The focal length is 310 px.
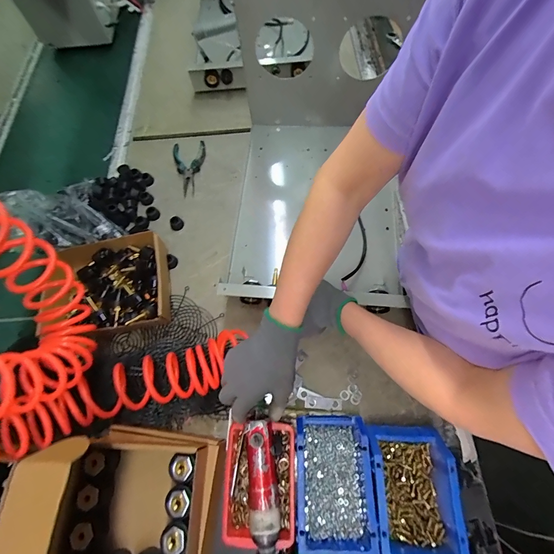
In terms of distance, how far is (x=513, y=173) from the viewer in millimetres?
197

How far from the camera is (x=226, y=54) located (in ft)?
2.485

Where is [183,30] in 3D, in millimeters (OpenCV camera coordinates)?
(-290, -766, 972)

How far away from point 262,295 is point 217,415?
0.210 m

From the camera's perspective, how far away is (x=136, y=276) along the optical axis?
1.939 feet

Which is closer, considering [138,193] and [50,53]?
[138,193]

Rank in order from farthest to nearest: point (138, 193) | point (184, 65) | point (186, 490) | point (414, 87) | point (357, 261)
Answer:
1. point (184, 65)
2. point (138, 193)
3. point (357, 261)
4. point (186, 490)
5. point (414, 87)

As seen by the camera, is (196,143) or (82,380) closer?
(82,380)

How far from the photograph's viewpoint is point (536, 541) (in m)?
0.824

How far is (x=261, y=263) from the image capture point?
0.628 m

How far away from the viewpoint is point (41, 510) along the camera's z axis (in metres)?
0.255

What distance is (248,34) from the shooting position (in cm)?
55.4

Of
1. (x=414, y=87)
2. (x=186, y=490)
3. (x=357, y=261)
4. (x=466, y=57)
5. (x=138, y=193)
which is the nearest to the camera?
(x=466, y=57)

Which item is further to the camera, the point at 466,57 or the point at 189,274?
the point at 189,274

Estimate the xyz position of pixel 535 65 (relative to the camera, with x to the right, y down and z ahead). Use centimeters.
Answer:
(14.7, -12.0, 17.8)

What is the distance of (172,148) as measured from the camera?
74.8cm

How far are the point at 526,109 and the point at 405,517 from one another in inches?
19.62

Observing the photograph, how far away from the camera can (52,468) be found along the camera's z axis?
264mm

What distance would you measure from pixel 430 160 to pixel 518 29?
0.092 meters

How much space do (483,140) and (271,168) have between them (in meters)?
0.530

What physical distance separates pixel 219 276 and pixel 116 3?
34.40 inches

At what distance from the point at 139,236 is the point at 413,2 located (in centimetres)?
61.2

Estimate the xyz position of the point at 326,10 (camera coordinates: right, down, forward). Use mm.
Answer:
(83, -446, 525)
